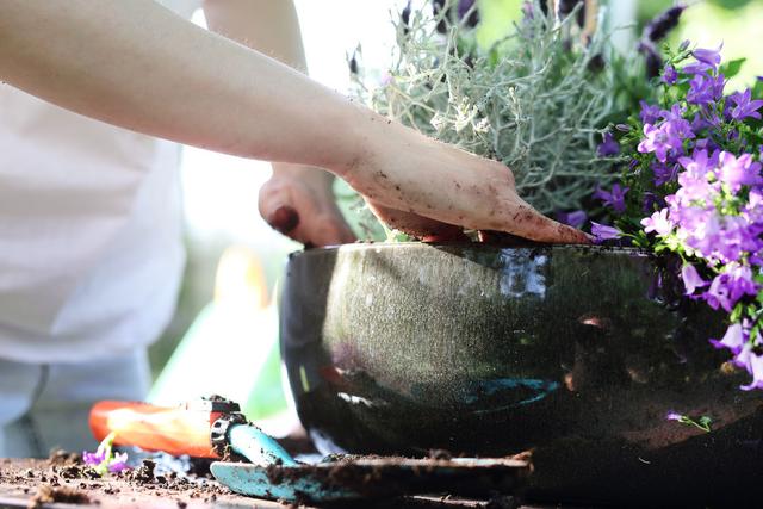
- please estimate depth for the garden trowel located at (279, 466)
- 0.735 metres
- How far from the garden trowel located at (279, 466) is pixel (184, 62)?
- 0.248 metres
- Estimate the camera's range to pixel (184, 62).
- 0.756 metres
- Tell me the distance from the viewpoint to pixel (194, 78).
- 0.759 metres
- How far is pixel (388, 336) from where the picture was taken?
- 0.817 metres
- What distance separates pixel (589, 438) from the camera?
- 0.777 metres
